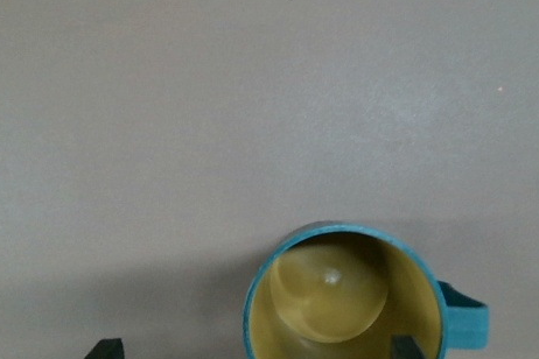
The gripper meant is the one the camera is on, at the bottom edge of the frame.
(1) how much left or right till im lined up with the cup @ <340, 340>
Use inches. Use a full sentence.
Solution: The lateral offset of the cup @ <340, 340> from the gripper fingertips is 1.7 in right.
(2) If we only count the gripper's forward direction, how far is the cup @ <340, 340> from the fingertips, in inches? Use a full sentence.
Solution: Moving straight along its axis, the tool tip reaches the level of the cup @ <340, 340> after 3.8 in.
